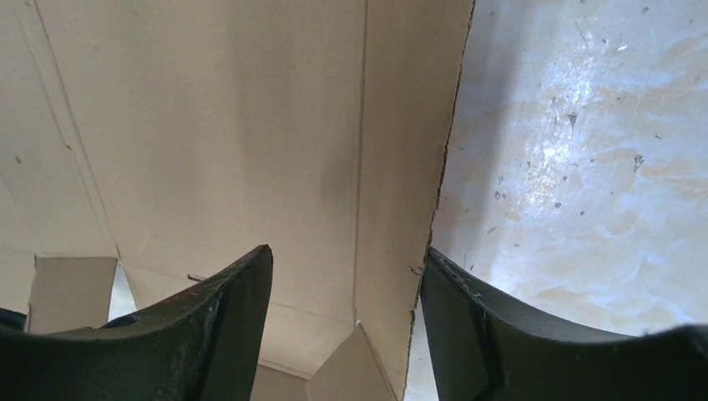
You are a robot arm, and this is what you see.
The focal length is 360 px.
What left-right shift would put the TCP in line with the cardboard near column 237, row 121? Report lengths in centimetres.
5.5 to the left
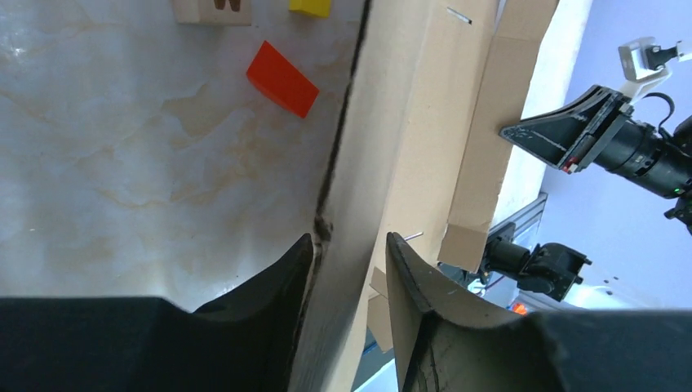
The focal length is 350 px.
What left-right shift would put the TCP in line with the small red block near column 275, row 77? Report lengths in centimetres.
4.9 to the left
